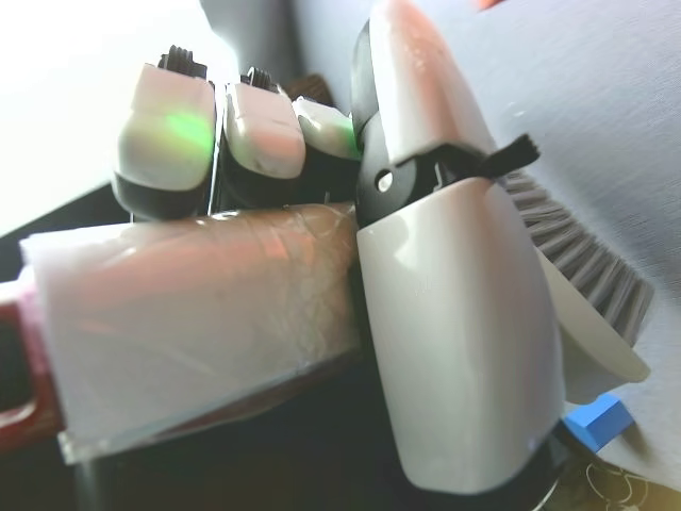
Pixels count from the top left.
how far away is pixel column 663, row 424 from the camera in this shot
1. 20.9 cm 2. 11.3 cm
1
What is the depth value of pixel column 638, row 440?
1. 4.8 cm 2. 23.7 cm 3. 14.0 cm 4. 8.2 cm
2
how far apart pixel column 663, row 424 and pixel column 599, row 439
1. 1.4 cm 2. 6.5 cm 3. 2.4 cm 4. 3.9 cm
4
Tell me how far into the scene pixel column 599, row 439 sits, measured from the camera.
1. 22.4 cm 2. 40.3 cm 3. 12.5 cm
1
which is nearer, pixel column 638, row 419 or pixel column 346, row 88
1. pixel column 638, row 419 2. pixel column 346, row 88
1
